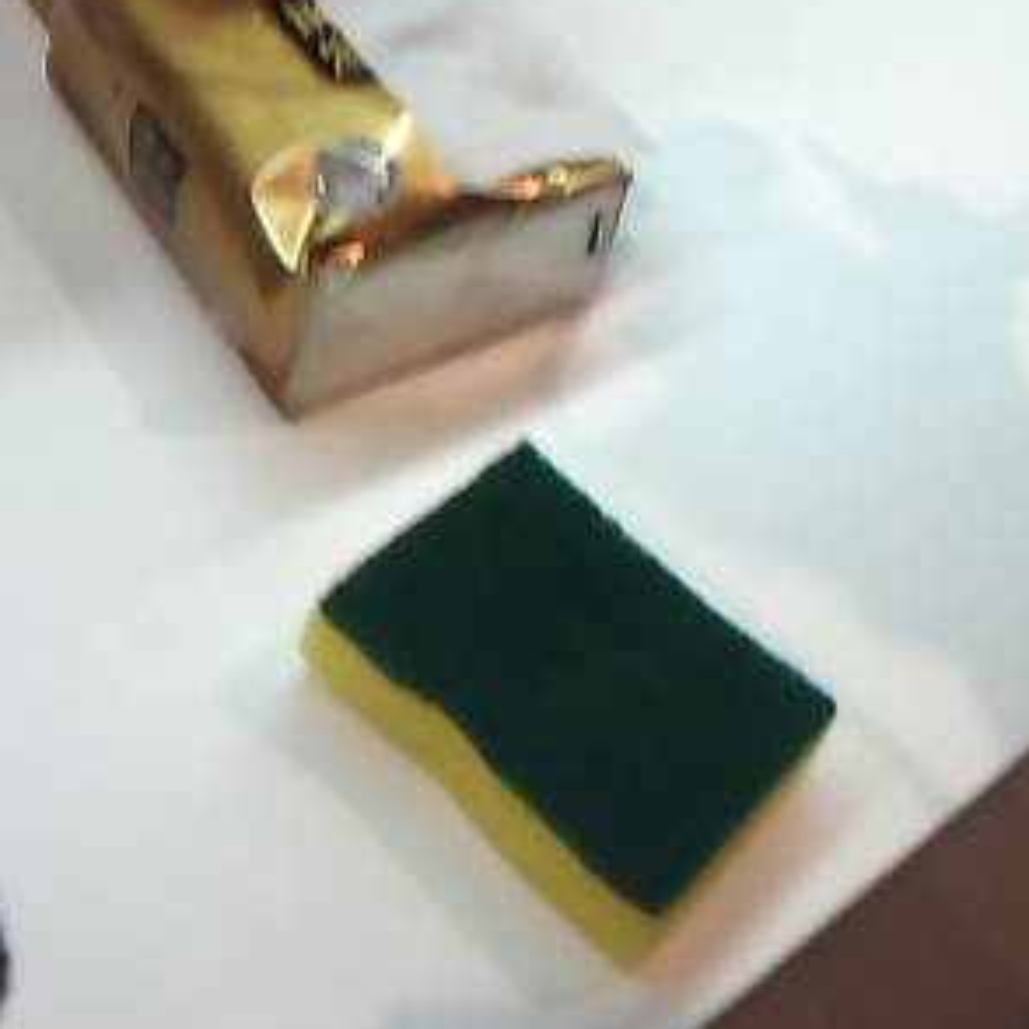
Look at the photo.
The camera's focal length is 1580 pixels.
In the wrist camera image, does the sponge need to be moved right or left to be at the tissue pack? left
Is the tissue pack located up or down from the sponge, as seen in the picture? up
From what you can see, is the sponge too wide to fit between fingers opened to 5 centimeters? yes
